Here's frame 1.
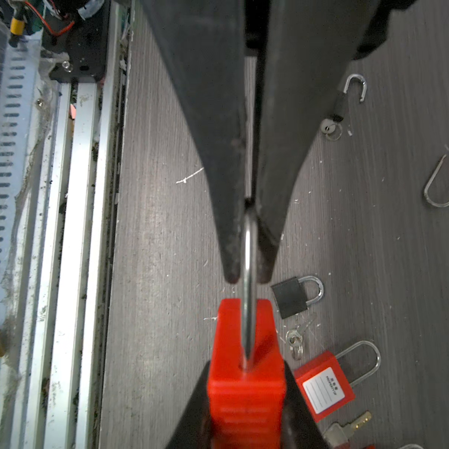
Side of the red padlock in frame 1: right.
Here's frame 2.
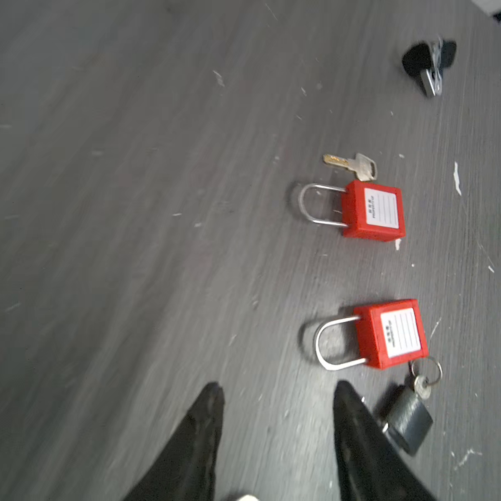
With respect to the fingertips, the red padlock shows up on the right side of the frame.
